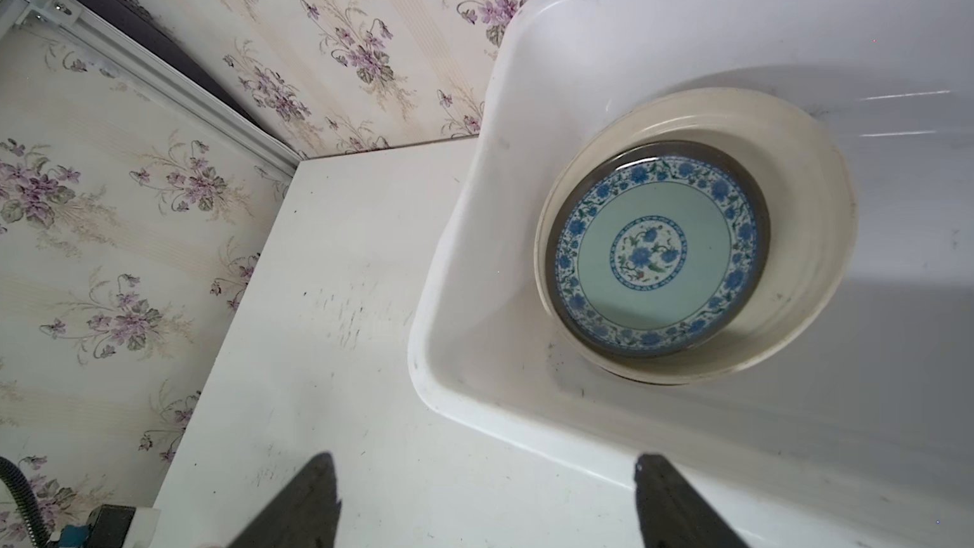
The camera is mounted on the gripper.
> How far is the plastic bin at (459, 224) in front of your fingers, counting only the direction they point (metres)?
0.207 metres or so.
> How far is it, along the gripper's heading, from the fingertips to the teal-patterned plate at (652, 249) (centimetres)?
Estimated 20.2 centimetres.
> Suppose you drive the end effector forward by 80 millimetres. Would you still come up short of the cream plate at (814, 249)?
Yes
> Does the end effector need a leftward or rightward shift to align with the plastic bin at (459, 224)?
I'd say left.
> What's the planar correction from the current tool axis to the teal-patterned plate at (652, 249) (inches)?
Move the gripper 4.9 inches to the right and 2.3 inches down.
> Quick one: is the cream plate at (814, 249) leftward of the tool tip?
No
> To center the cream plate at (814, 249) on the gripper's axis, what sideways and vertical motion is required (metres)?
The in-plane displacement from the gripper axis to the cream plate at (814, 249) amounts to 0.190 metres to the right and 0.028 metres down.
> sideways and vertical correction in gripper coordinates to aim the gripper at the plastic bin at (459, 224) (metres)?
The alignment correction needed for the plastic bin at (459, 224) in the gripper's own frame is 0.011 metres to the left and 0.042 metres down.
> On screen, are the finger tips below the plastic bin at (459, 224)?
Yes.
